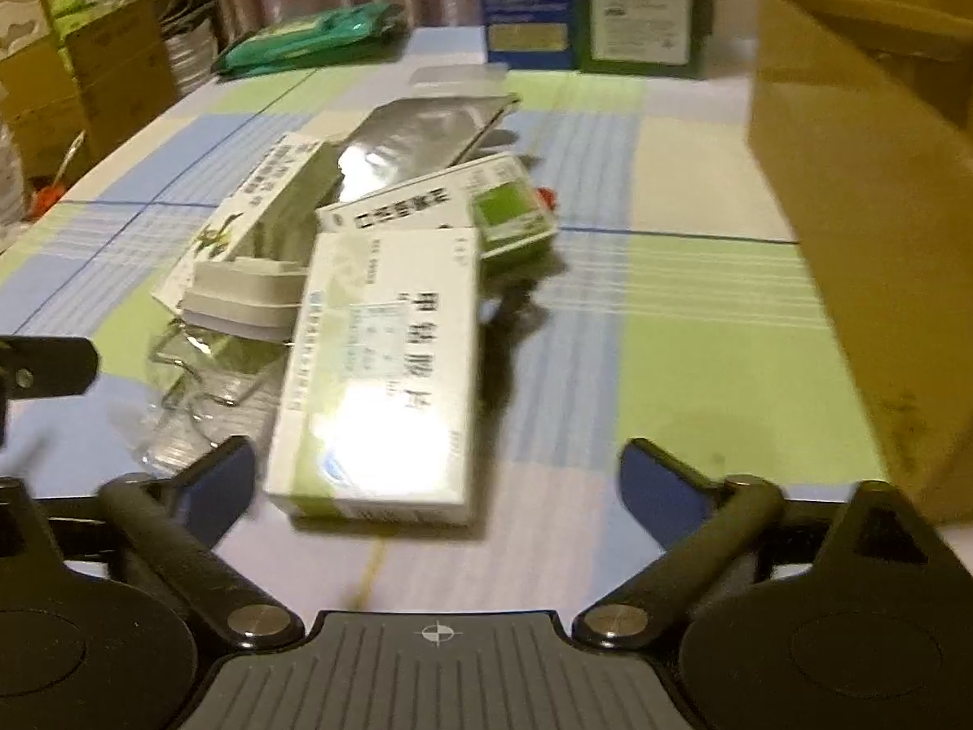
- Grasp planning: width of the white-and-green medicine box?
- Approximately 7 centimeters
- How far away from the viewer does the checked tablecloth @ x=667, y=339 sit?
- Approximately 28 centimeters
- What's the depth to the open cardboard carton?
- Approximately 16 centimeters
